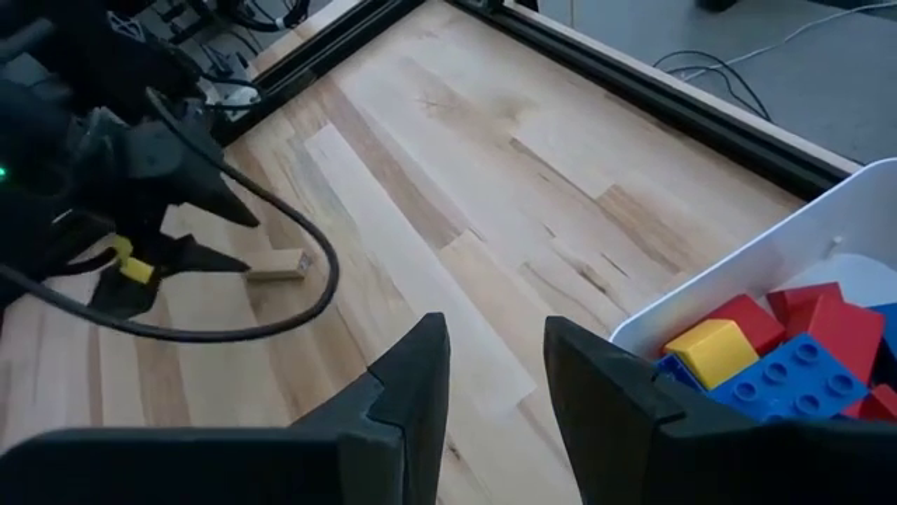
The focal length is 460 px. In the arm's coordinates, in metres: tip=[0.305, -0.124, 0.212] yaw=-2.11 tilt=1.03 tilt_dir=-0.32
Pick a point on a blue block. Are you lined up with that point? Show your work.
Blue block: at (795, 385)
Where the gripper would land if lowered vertically: (592, 486)
Error right in the image ≈ 0.098 m
Error up in the image ≈ 0.020 m
Image right, in the arm's axes = (cos(yaw), sin(yaw)) = (cos(-2.11), sin(-2.11)) = (-0.513, -0.858)
Image up, in the arm's axes = (-sin(yaw), cos(yaw)) = (0.858, -0.513)
Move = error right · image right + error up · image up = 0.098 · (-0.513, -0.858) + 0.020 · (0.858, -0.513) = (-0.033, -0.094) m
New position = tip + move = (0.305, -0.124) + (-0.033, -0.094) = (0.272, -0.218) m
Length of the move = √((-0.033)² + (-0.094)²) = 0.100 m
Lined up (within 0.02 m)? 0.100 ≥ 0.02, so no
